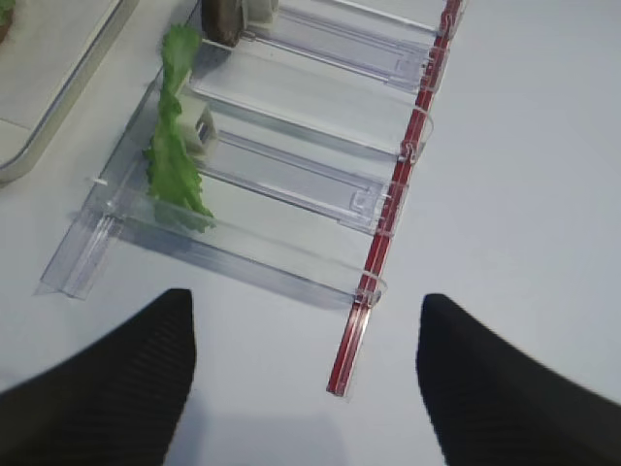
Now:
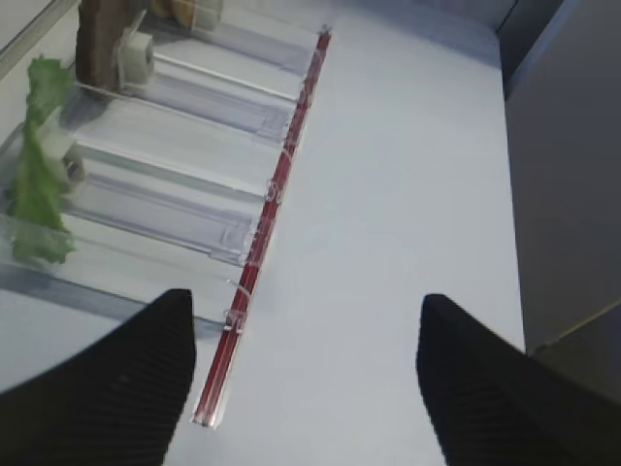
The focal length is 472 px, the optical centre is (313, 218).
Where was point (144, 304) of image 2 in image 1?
[276, 272]
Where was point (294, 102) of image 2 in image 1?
[433, 33]
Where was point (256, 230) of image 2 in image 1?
[387, 195]
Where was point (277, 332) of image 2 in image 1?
[408, 309]
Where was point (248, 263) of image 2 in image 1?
[379, 232]
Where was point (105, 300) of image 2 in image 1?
[240, 266]
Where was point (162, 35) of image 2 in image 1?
out of view
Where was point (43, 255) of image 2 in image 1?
[182, 222]
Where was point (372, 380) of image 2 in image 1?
hidden
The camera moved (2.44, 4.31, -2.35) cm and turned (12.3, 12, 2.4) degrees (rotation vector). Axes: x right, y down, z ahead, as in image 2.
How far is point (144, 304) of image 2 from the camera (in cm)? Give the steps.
Match in image 1: (276, 272)
Lens distortion: small
Corrected for the turn = (276, 272) rotated by (-12.3, -12, -2.4) degrees = (173, 388)
Disparity in y = 388 - 304 = 84 px
Pixels from centre = 388 - 218 = 170 px
Depth = (focal length * move down - pixels from centre * move ahead) / disparity = (472 * 4.31 - 170 * (-2.35)) / 84 = (2034.32 - (-399.5)) / 84 = 2433.82 / 84 = 29.0 cm
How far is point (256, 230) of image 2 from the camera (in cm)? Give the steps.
Match in image 1: (387, 195)
Lens distortion: small
Corrected for the turn = (387, 195) rotated by (-12.3, -12, -2.4) degrees = (289, 296)
Disparity in y = 296 - 230 = 66 px
Pixels from centre = 296 - 218 = 78 px
Depth = (focal length * move down - pixels from centre * move ahead) / disparity = (472 * 4.31 - 78 * (-2.35)) / 66 = (2034.32 - (-183.3)) / 66 = 2217.62 / 66 = 33.6 cm
